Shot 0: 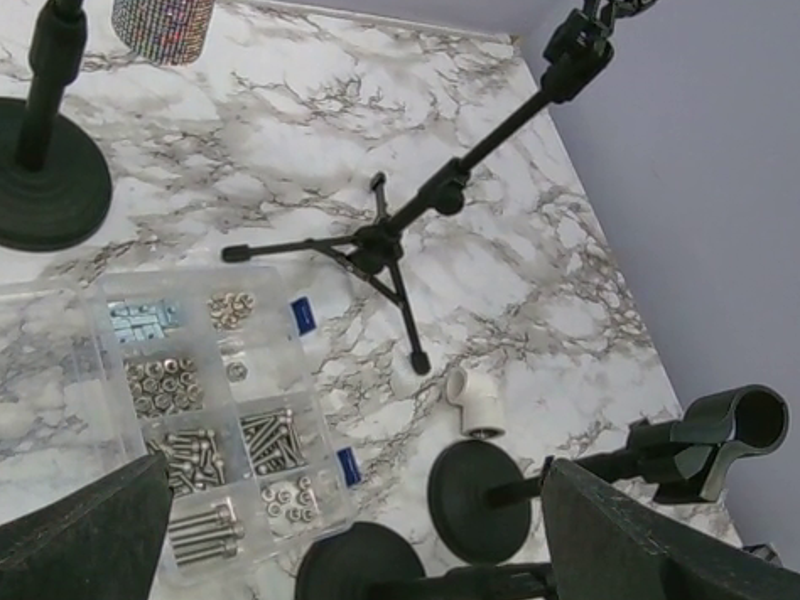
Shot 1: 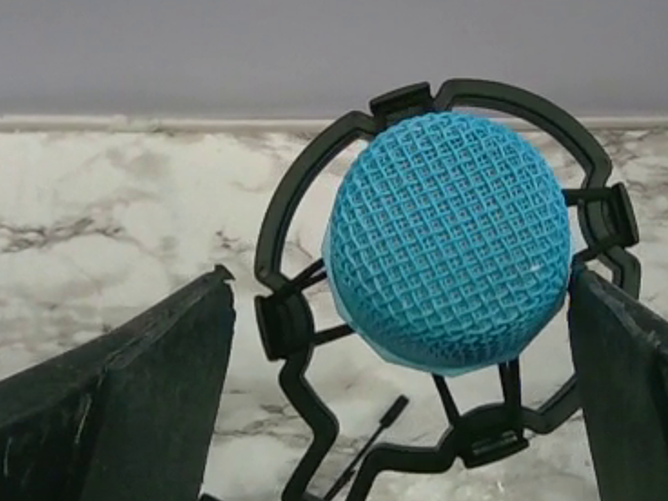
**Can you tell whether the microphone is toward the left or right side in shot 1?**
right

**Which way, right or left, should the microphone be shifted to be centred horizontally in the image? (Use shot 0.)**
right

